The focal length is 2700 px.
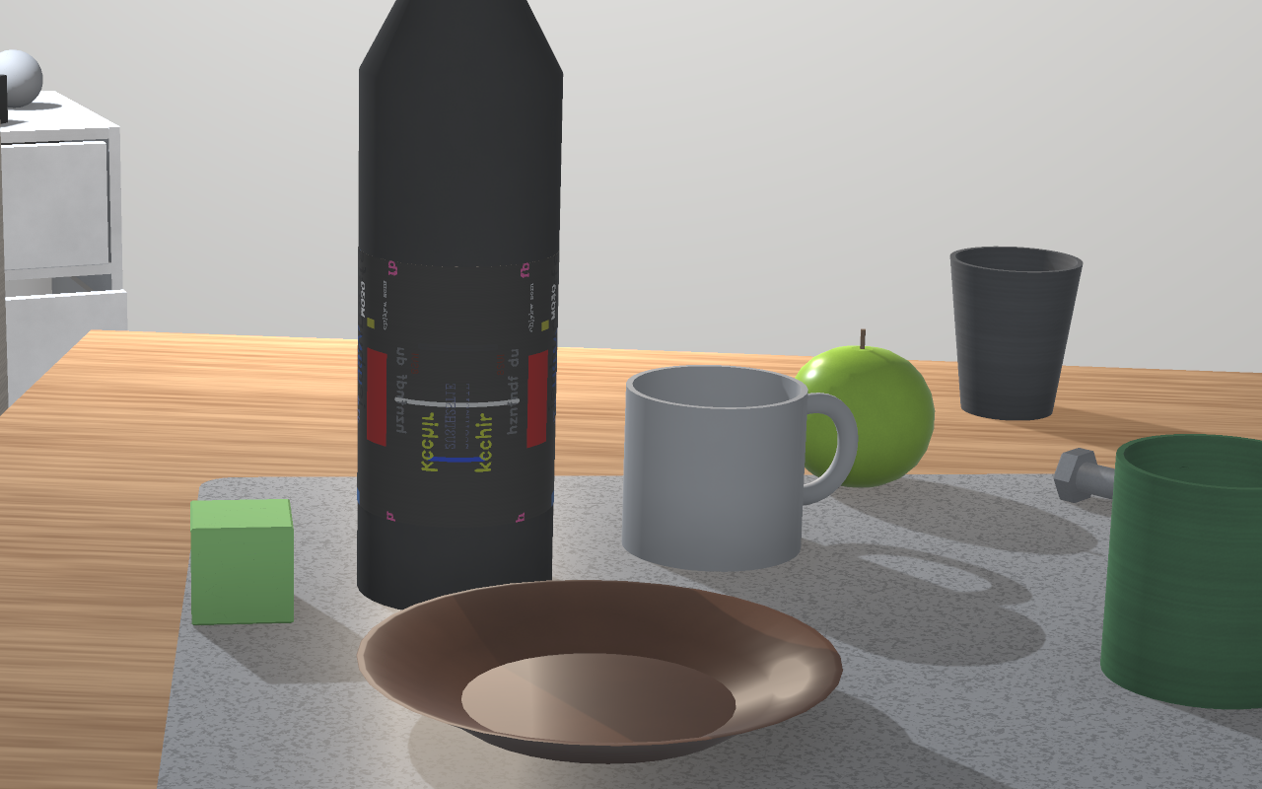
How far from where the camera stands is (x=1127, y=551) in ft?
3.615

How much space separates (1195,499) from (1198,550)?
0.069ft

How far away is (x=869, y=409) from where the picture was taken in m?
1.352

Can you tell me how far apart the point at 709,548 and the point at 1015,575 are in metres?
0.144

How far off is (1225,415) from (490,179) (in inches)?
23.57

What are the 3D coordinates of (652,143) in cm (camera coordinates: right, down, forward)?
(3.8, -44.8, 481.3)

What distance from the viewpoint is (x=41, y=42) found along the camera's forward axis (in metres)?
5.180

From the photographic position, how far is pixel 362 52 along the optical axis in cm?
496.1

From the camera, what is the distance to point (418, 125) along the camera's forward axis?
1.127 m

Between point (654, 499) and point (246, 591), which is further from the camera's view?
point (654, 499)

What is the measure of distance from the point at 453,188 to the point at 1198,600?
350 mm

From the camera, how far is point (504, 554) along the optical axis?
1178 millimetres

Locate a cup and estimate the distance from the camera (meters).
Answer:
(1012, 327), 1.517 meters

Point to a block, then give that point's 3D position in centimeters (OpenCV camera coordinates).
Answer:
[242,561], at (-16.6, 7.1, 115.0)

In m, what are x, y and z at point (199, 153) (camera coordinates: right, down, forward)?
(-0.819, -0.458, 5.119)

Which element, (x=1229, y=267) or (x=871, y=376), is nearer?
(x=871, y=376)

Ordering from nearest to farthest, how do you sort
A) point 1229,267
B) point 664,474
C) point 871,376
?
point 664,474 < point 871,376 < point 1229,267

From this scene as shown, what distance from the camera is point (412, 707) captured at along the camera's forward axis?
3.296 ft

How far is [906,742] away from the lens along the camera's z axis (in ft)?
3.433
